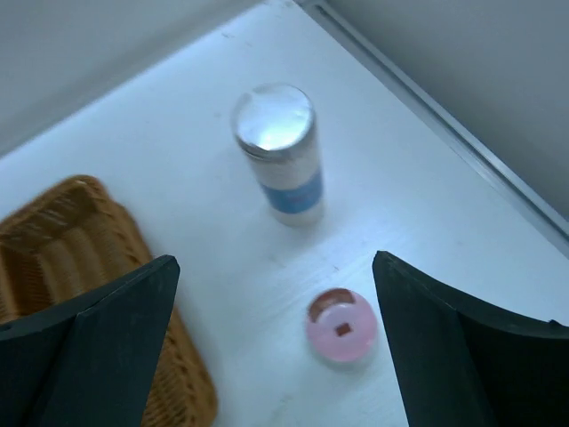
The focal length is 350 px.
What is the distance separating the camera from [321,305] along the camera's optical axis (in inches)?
9.18

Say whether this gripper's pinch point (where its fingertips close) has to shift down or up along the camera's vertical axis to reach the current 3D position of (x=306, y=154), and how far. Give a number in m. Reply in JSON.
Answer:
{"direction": "up", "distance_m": 0.064}

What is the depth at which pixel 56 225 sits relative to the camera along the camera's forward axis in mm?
387

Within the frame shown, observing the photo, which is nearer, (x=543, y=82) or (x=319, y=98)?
(x=543, y=82)

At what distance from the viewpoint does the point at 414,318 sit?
101 mm

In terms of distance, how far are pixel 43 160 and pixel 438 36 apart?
521 mm

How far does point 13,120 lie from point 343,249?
0.494 metres

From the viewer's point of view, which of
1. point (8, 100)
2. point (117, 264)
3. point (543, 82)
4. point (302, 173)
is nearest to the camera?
point (302, 173)

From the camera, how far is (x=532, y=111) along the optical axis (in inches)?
13.40

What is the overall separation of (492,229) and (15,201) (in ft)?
1.844

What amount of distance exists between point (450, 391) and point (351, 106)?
1.247ft

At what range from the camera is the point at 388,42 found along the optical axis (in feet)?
1.524

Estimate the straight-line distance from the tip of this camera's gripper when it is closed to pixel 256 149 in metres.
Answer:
0.112

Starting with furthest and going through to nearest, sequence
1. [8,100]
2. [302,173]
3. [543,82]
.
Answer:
[8,100]
[543,82]
[302,173]

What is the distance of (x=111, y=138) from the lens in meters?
0.461

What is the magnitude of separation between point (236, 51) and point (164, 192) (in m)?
0.228

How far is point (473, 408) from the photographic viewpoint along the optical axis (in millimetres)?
71

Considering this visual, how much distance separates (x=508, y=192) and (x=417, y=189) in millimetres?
91

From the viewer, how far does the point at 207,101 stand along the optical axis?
457 millimetres

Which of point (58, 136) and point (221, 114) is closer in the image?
point (221, 114)

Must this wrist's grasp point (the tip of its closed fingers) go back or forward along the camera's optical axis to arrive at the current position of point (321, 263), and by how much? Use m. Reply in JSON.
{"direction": "forward", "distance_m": 0.201}

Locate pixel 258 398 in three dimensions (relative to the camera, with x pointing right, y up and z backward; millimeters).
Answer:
(-25, -164, -313)

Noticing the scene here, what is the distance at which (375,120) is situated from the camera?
40.4 centimetres

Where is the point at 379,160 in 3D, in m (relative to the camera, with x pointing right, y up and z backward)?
(0.102, 0.061, -0.384)

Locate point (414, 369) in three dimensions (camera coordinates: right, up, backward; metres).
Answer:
(0.038, -0.045, -0.102)

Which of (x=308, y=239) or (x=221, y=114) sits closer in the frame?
(x=308, y=239)

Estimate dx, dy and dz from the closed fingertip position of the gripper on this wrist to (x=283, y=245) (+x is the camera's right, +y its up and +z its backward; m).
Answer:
(0.002, -0.011, -0.215)
